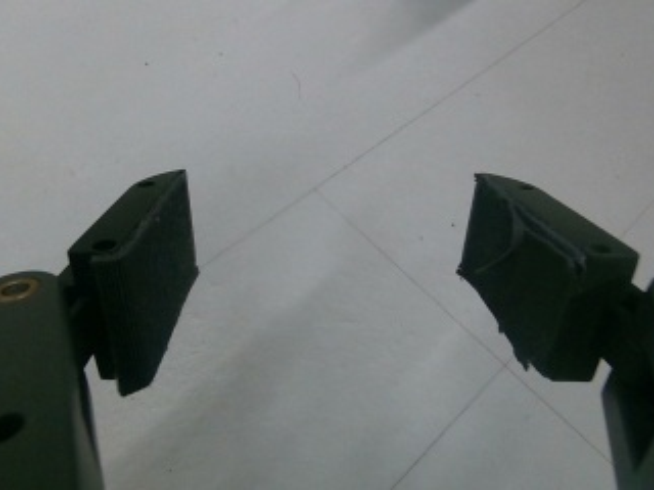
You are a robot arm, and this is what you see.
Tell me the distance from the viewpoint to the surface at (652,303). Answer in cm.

7.3cm

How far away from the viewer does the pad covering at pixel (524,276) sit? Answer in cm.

9.2cm

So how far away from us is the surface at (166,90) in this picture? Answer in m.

0.200m

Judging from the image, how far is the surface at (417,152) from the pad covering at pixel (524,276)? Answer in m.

0.106m

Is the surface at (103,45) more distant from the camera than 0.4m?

No

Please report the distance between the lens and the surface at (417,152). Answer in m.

0.188m

